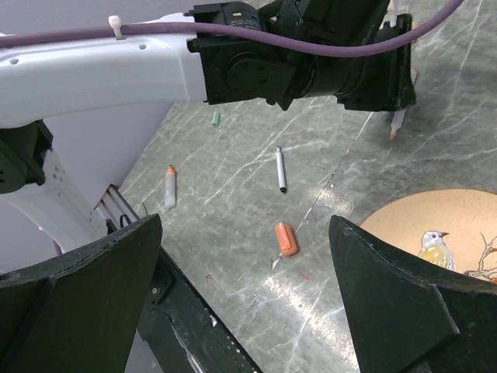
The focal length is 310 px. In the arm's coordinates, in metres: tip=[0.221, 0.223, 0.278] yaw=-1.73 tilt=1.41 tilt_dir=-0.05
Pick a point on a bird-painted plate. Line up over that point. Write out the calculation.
Bird-painted plate: at (446, 227)
Going straight down, the gripper lands at: (388, 296)
Offset right in the image ≈ 0.075 m
Offset up in the image ≈ 0.062 m
Image right, in the arm's axes = (cos(yaw), sin(yaw)) = (cos(-1.73), sin(-1.73)) = (-0.159, -0.987)
Image up, in the arm's axes = (-sin(yaw), cos(yaw)) = (0.987, -0.159)
Move = offset right · image right + offset up · image up = 0.075 · (-0.159, -0.987) + 0.062 · (0.987, -0.159) = (0.049, -0.084) m
Goal = tip + move = (0.221, 0.223) + (0.049, -0.084) = (0.270, 0.139) m
Distance to move = √(0.049² + (-0.084)²) = 0.097 m
Lined up to begin with (within 0.02 m)? 0.097 ≥ 0.02, so no
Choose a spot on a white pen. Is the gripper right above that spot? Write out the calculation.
White pen: at (282, 178)
Going straight down, the gripper lands at: (388, 296)
Offset right in the image ≈ -0.121 m
Offset up in the image ≈ 0.186 m
Image right, in the arm's axes = (cos(yaw), sin(yaw)) = (cos(-1.73), sin(-1.73)) = (-0.159, -0.987)
Image up, in the arm's axes = (-sin(yaw), cos(yaw)) = (0.987, -0.159)
Move = offset right · image right + offset up · image up = -0.121 · (-0.159, -0.987) + 0.186 · (0.987, -0.159) = (0.203, 0.090) m
Goal = tip + move = (0.221, 0.223) + (0.203, 0.090) = (0.424, 0.313) m
Distance to move = √(0.203² + 0.090²) = 0.222 m
Lined up (within 0.02 m)? 0.222 ≥ 0.02, so no
